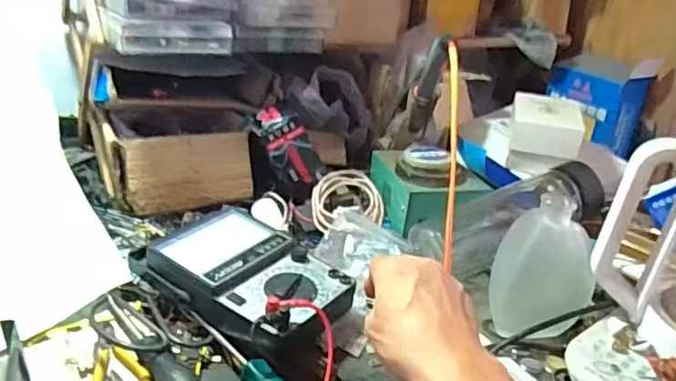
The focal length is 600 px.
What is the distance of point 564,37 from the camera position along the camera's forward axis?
978mm

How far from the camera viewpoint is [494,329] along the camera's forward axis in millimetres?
550

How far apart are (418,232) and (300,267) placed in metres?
0.13

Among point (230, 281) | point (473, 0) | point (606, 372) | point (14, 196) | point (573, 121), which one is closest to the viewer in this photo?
point (606, 372)

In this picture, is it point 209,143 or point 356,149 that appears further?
point 356,149

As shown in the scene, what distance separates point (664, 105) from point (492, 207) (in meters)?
0.45

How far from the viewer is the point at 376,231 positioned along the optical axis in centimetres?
66.5

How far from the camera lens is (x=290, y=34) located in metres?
0.69

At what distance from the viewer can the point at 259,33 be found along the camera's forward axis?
0.67m

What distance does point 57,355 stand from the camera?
500mm

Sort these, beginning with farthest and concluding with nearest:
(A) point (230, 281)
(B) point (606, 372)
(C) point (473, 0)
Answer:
(C) point (473, 0)
(A) point (230, 281)
(B) point (606, 372)

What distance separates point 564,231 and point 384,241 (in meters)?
0.20

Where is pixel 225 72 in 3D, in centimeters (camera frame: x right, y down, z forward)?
(-14.0, -14.7, 75.2)

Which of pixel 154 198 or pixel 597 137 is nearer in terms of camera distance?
pixel 154 198

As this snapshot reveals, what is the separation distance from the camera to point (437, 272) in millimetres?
455

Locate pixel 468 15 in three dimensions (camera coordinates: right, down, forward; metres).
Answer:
(0.194, -0.259, 0.894)

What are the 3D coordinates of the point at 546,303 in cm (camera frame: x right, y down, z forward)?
(18.3, 9.9, 53.1)

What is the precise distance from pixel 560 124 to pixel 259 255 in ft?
1.37

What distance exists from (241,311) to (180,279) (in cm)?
6.8

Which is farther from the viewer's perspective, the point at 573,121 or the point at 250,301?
the point at 573,121

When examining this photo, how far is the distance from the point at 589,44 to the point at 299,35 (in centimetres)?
57.2

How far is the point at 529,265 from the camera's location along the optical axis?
52.9 centimetres

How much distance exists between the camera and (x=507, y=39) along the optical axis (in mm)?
939
